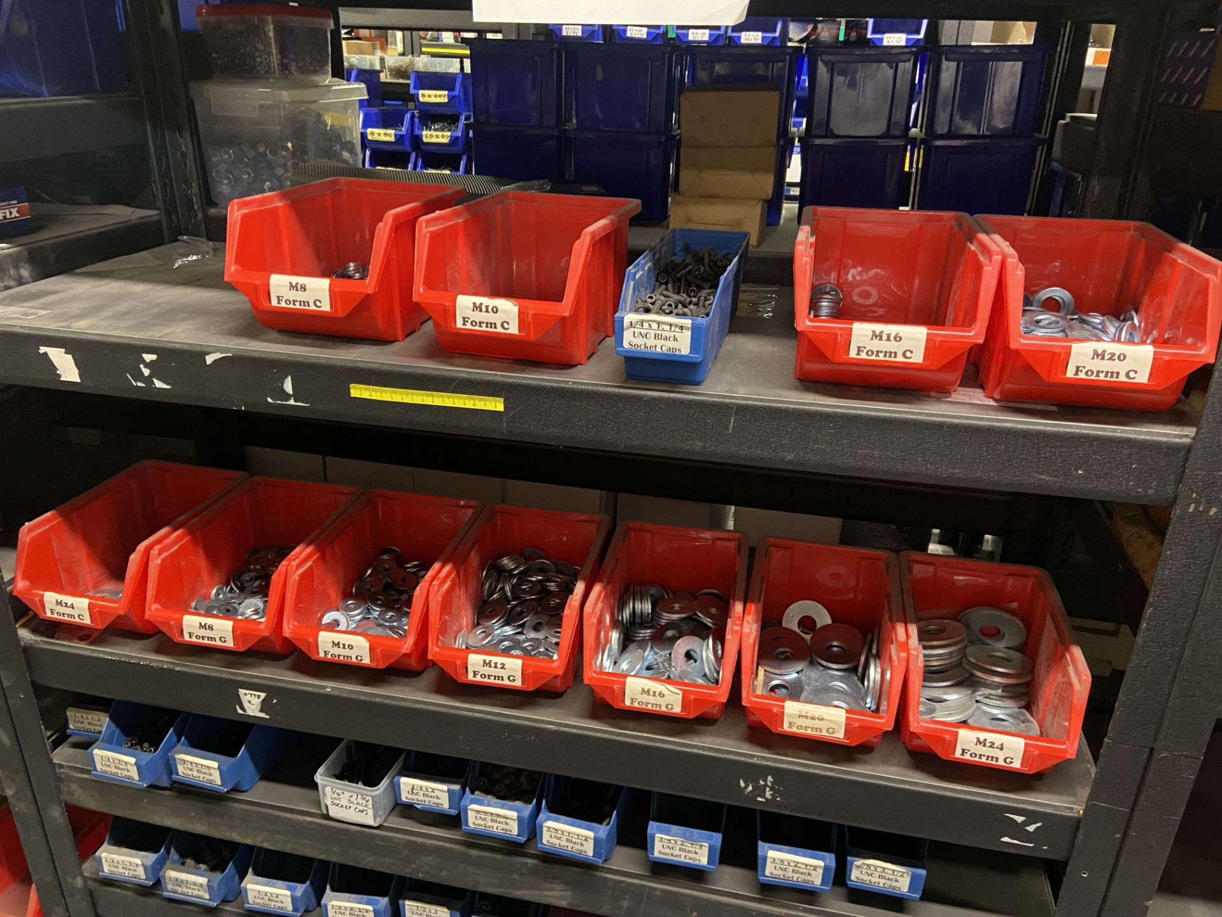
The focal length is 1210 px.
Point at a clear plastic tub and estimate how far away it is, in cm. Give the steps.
Location: (274, 130)
Opposite edges: (203, 144), (359, 113)
Apparent span = sqrt((359 - 203)**2 + (144 - 113)**2) = 159 px
True span ~ 20.4 cm
Distance = focal length * true span / apparent span = 1210 * 20.4 / 159 = 155.2 cm
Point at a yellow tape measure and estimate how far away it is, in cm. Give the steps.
Location: (427, 397)
Opposite edges: (349, 390), (504, 405)
Apparent span = sqrt((504 - 349)**2 + (405 - 390)**2) = 156 px
True span ~ 14.1 cm
Distance = focal length * true span / apparent span = 1210 * 14.1 / 156 = 109.4 cm
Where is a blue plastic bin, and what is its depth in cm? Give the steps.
Location: (673, 330)
Opposite edges: (644, 378), (718, 231)
Apparent span = sqrt((718 - 644)**2 + (378 - 231)**2) = 165 px
True span ~ 14.3 cm
Distance = focal length * true span / apparent span = 1210 * 14.3 / 165 = 104.9 cm
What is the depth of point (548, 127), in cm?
146.3
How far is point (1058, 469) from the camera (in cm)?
100.0
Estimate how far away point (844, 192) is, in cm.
141.4
